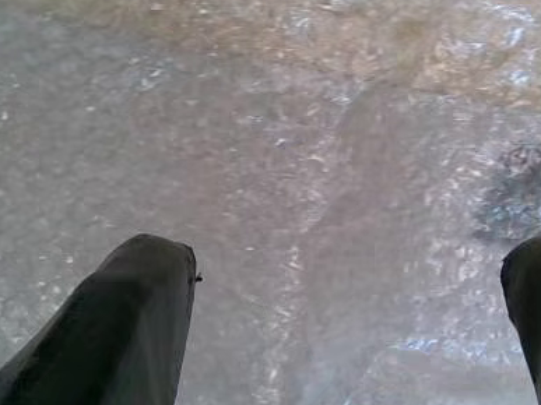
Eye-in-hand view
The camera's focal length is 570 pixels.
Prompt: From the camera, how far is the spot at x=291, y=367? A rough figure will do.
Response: Roughly 23 centimetres.

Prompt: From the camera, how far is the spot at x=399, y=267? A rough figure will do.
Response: Roughly 22 centimetres.

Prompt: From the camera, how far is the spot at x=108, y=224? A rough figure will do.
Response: Roughly 22 centimetres.

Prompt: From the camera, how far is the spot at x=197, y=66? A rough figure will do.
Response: Roughly 19 centimetres.

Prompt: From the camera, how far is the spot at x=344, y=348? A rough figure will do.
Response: Roughly 23 centimetres.

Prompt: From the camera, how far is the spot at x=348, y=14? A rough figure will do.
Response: Roughly 18 centimetres.

